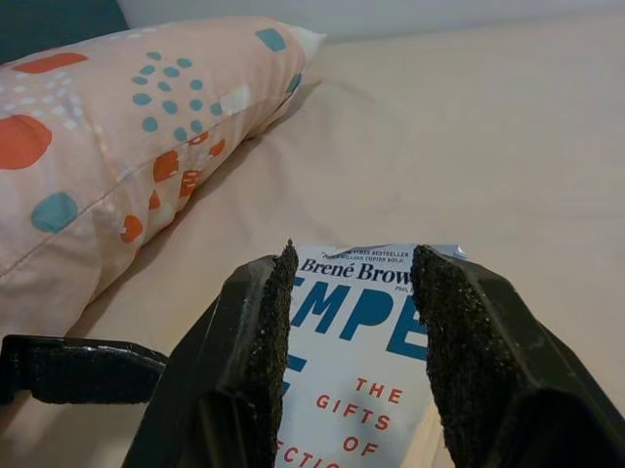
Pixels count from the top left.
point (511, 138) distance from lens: 16 in
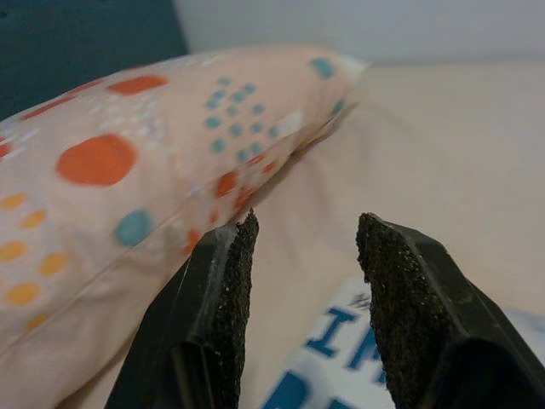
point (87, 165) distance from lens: 11 in
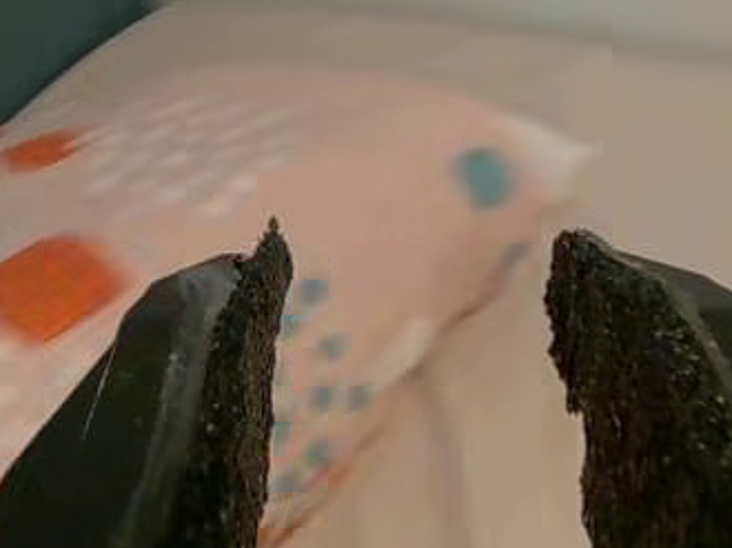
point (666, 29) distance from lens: 33 in
